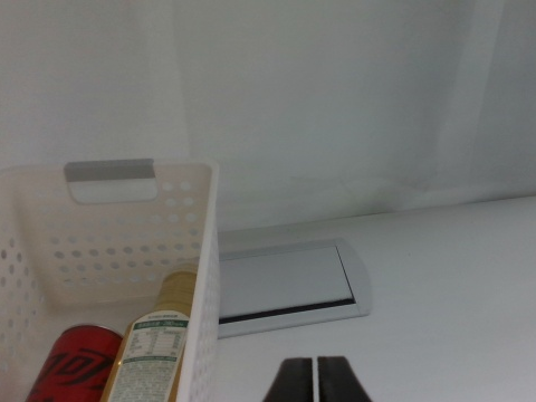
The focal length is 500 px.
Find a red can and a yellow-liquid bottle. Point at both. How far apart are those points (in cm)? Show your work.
Red can: at (76, 369), depth ≈ 32.9 cm
Yellow-liquid bottle: at (143, 380), depth ≈ 31.5 cm
Gap in the image plane ≈ 4.9 cm
Depth gap = 32.9 - 31.5 = 1.4 cm
Distance = √(gap in the image plane² + depth gap²) = √(4.9² + 1.4²) = 5.1 cm
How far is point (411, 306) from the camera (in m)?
0.455
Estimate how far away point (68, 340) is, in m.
0.348
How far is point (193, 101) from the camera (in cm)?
45.6
